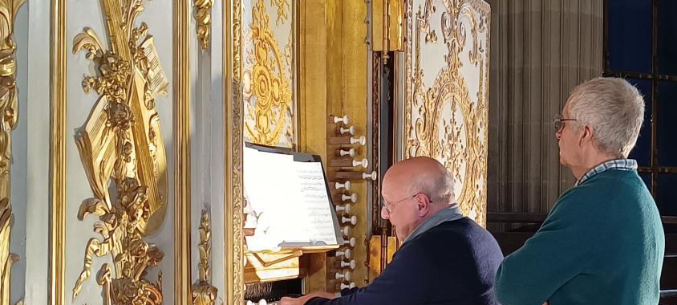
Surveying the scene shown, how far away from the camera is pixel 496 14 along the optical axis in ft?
23.4

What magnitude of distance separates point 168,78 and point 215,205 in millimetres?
363

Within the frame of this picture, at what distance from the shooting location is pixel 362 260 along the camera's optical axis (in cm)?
344

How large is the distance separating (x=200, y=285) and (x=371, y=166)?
1215 millimetres

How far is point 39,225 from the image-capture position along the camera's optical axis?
166cm

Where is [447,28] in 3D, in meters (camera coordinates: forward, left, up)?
(3.80, -0.44, 0.49)

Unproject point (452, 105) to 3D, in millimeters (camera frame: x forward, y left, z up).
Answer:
(3873, -464, 191)

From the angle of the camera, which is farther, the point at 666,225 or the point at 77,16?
the point at 666,225

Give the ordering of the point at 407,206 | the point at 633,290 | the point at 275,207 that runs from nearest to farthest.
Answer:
1. the point at 633,290
2. the point at 407,206
3. the point at 275,207

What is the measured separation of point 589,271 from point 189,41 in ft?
3.40

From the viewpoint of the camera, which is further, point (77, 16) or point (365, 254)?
point (365, 254)

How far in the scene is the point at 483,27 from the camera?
425 cm

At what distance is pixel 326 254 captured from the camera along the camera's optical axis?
338cm

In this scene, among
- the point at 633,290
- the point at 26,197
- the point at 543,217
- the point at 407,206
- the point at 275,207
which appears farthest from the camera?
the point at 543,217

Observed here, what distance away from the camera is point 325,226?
3.26 metres

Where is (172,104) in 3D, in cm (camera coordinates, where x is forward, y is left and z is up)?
(219, 36, 10)

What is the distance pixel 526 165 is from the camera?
22.8ft

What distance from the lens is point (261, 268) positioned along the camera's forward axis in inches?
119

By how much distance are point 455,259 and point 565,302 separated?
1.40 ft

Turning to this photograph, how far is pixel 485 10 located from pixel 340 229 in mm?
1417

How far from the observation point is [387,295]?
236cm

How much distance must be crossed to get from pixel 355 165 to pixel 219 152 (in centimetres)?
100
